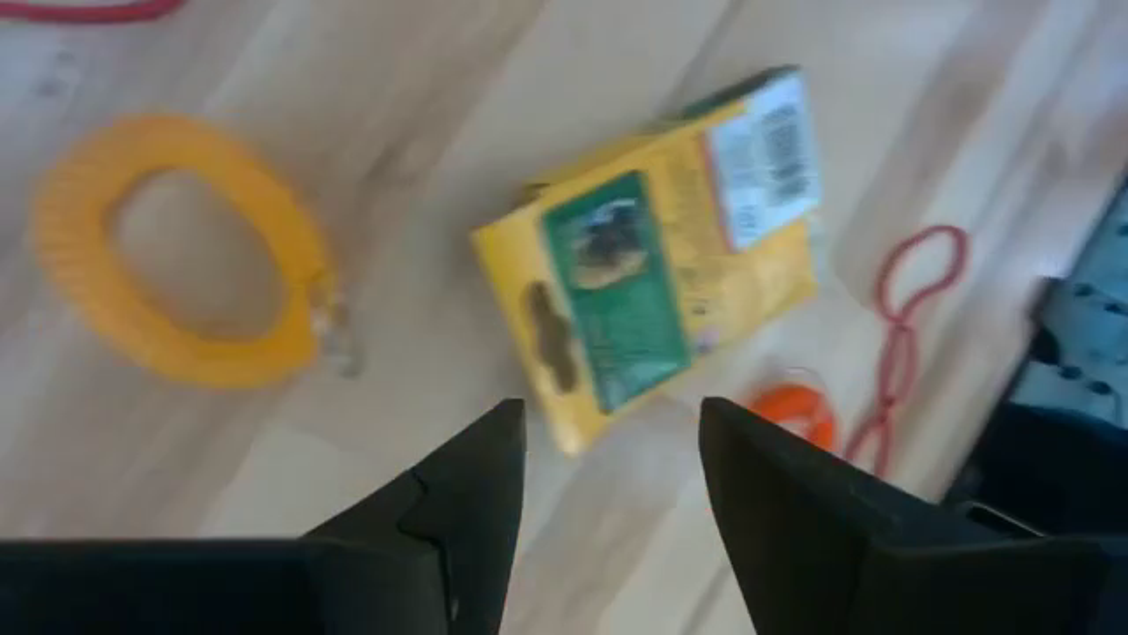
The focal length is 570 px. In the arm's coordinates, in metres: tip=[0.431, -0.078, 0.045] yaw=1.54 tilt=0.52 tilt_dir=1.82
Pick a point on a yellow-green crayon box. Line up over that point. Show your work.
Yellow-green crayon box: at (647, 258)
Spot straight below the gripper: (529, 368)
Gap right in the image: about 0.036 m
Gap up in the image: about 0.026 m
Image right, in the arm's axes = (cos(yaw), sin(yaw)) = (cos(1.54), sin(1.54)) = (0.031, 1.000)
Image up, in the arm's axes = (-sin(yaw), cos(yaw)) = (-1.000, 0.031)
Move = gap right * image right + gap up * image up = 0.036 * (0.031, 1.000) + 0.026 * (-1.000, 0.031) = (-0.025, 0.037) m
Target = tip + move = (0.431, -0.078) + (-0.025, 0.037) = (0.406, -0.041) m
Distance to move = sqrt((-0.025)^2 + 0.037^2) = 0.045 m
Lined up before moving (within 0.02 m)? 0.045 >= 0.02, so no
